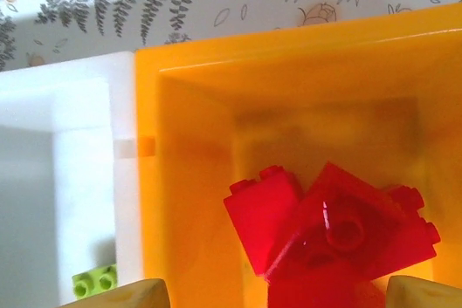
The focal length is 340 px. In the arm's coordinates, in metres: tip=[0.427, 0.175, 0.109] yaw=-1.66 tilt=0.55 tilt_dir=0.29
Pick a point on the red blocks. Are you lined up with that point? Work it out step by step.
Red blocks: at (332, 226)
Spot straight below the gripper: (297, 264)
Gap right in the picture ~ 0.013 m
Gap up in the picture ~ 0.014 m
Picture right, in the arm's axes = (cos(yaw), sin(yaw)) = (cos(-1.66), sin(-1.66)) = (-0.089, -0.996)
Picture up, in the arm's axes = (-sin(yaw), cos(yaw)) = (0.996, -0.089)
Move = gap right * picture right + gap up * picture up = 0.013 * (-0.089, -0.996) + 0.014 * (0.996, -0.089) = (0.013, -0.014) m
Goal = tip + move = (0.427, 0.175) + (0.013, -0.014) = (0.440, 0.161) m
Length of the move = sqrt(0.013**2 + (-0.014)**2) = 0.019 m
Lined up (within 0.02 m)? 0.019 < 0.02, so yes
